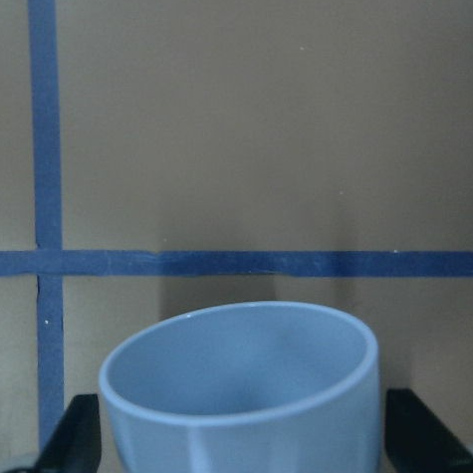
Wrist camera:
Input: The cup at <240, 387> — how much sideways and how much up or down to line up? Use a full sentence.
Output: Lining the jaws up with the cup at <240, 387> requires a translation of 0.1 centimeters right and 0.2 centimeters up.
